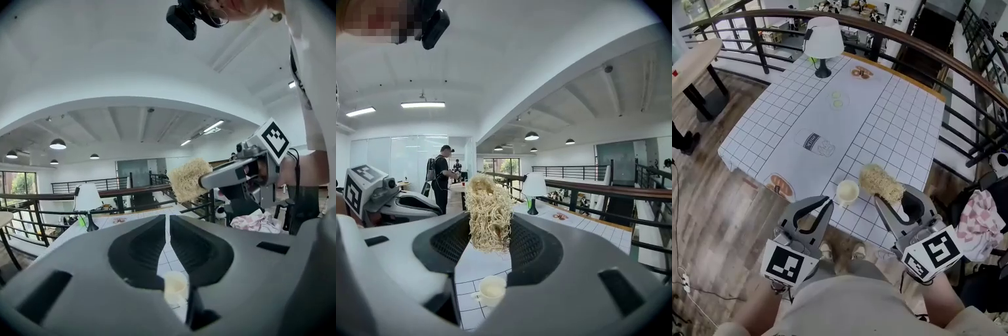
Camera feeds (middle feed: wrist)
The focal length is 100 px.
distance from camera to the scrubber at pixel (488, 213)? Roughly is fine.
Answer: 0.1 meters
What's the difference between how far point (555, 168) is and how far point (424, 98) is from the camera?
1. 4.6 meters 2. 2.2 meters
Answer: 1. 4.6 meters
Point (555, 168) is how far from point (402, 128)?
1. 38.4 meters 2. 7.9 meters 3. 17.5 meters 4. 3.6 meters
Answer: 2. 7.9 meters
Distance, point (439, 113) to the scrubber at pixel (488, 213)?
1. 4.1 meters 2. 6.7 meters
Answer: 1. 4.1 meters
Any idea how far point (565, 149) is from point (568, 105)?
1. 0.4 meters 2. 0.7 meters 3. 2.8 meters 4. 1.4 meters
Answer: 3. 2.8 meters
